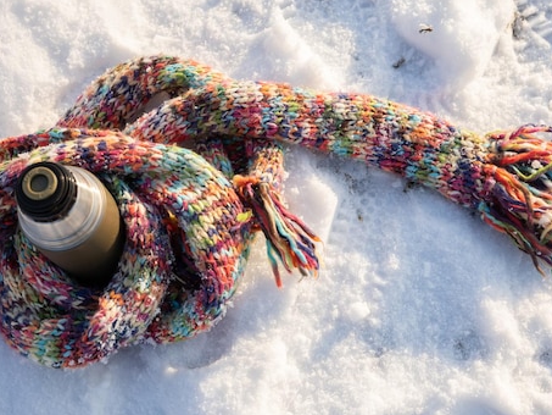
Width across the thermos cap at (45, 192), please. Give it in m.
0.049m
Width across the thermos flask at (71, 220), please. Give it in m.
0.074m
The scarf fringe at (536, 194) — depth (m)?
0.975m
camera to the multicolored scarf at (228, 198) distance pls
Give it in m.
0.923m
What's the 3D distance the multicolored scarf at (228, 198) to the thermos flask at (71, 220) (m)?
0.169m
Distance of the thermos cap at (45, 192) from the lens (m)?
0.787m
